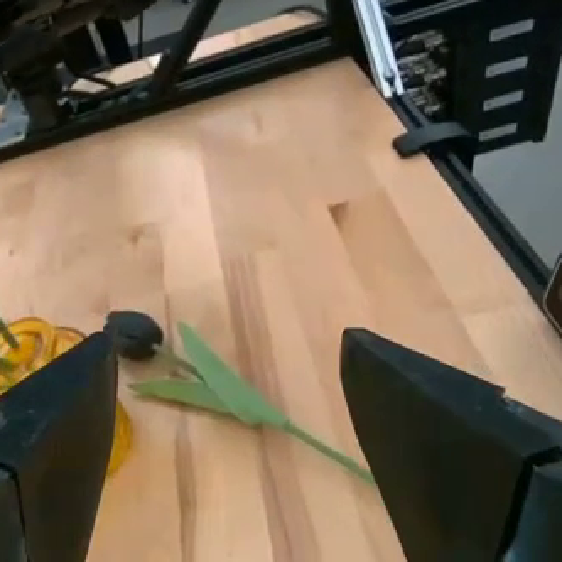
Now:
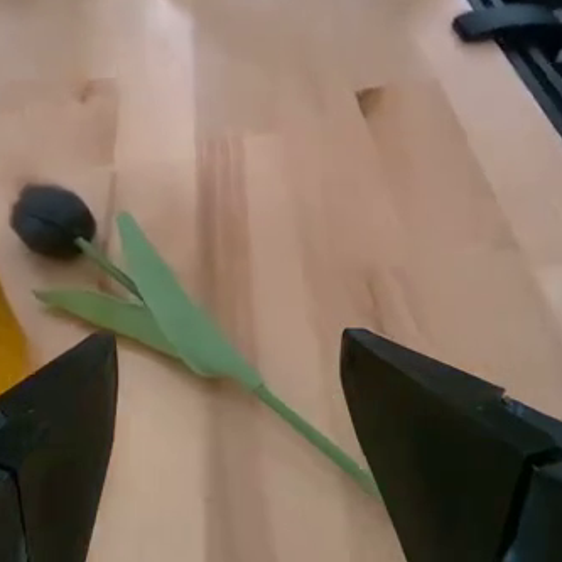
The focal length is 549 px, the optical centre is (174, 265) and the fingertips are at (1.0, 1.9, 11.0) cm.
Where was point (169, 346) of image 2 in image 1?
[225, 407]
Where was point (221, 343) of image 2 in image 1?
[259, 399]
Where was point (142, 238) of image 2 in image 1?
[195, 337]
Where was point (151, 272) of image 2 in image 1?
[204, 358]
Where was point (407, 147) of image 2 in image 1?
[368, 244]
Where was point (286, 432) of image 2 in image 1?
[312, 454]
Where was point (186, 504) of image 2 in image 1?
[253, 510]
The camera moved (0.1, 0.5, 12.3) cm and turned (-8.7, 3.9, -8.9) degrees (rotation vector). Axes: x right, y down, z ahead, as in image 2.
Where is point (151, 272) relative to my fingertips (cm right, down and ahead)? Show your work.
In image 1: (204, 358)
Lens distortion: small
Corrected for the turn = (204, 358) rotated by (8.7, -3.9, 8.9) degrees = (158, 275)
Parallax in x = 158 − 151 = 7 px, too small to triangulate
Depth by eye ≈ 23.2 cm
Right of the camera = (x − centre x) × depth ÷ focal length = (151 − 174) × 23.2 ÷ 549 = -1.0 cm
Down from the camera = (y − centre y) × depth ÷ focal length = (272 − 265) × 23.2 ÷ 549 = 0.3 cm
From the fingertips = (right, down, depth) − fingertips = (-1.0, 0.3, 23.2) − (1.0, 1.9, 11.0) = (-2.0, -1.6, 12.2) cm
Between the fingers? no
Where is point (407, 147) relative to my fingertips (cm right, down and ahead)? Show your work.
In image 1: (368, 244)
Lens distortion: small
Corrected for the turn = (368, 244) rotated by (8.7, -3.9, 8.9) degrees = (337, 188)
Parallax in x = 337 − 407 = -70 px
Pixels from centre = 337 − 174 = 163 px
Depth = (focal length × move right − pixels from centre × move ahead) ÷ parallax = (549 × 0.1 − 163 × 12.3) ÷ (-70) = (54.9 − 2004.9) ÷ (-70) = -1950 ÷ (-70) = 27.9 cm
Right of the camera = (x − centre x) × depth ÷ focal length = (407 − 174) × 27.9 ÷ 549 = 11.8 cm
Down from the camera = (y − centre y) × depth ÷ focal length = (147 − 265) × 27.9 ÷ 549 = -6.0 cm
From the fingertips = (right, down, depth) − fingertips = (11.8, -6.0, 27.9) − (1.0, 1.9, 11.0) = (10.8, -7.9, 16.9) cm
Between the fingers? no
